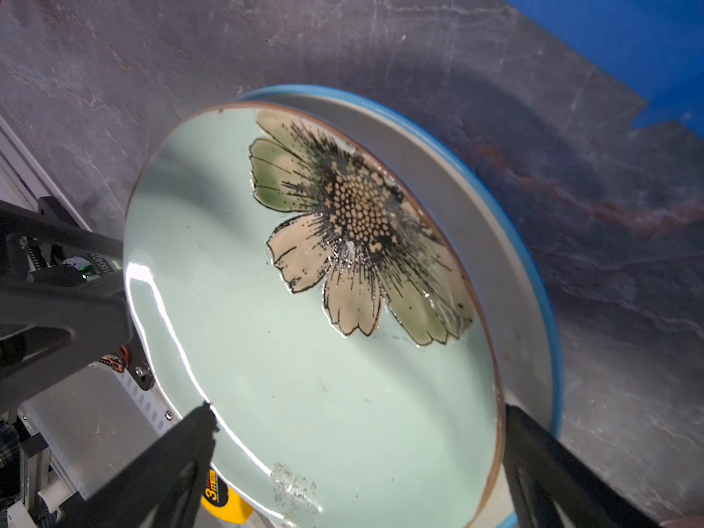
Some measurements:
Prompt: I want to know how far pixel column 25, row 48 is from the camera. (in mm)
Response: 253 millimetres

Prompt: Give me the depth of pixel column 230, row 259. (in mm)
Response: 152 millimetres

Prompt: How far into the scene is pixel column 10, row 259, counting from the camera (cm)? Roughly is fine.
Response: 15 centimetres

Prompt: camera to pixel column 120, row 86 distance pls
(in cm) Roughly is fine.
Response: 21 centimetres

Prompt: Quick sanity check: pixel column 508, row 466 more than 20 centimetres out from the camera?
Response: no

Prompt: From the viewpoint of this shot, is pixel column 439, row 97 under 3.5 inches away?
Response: no

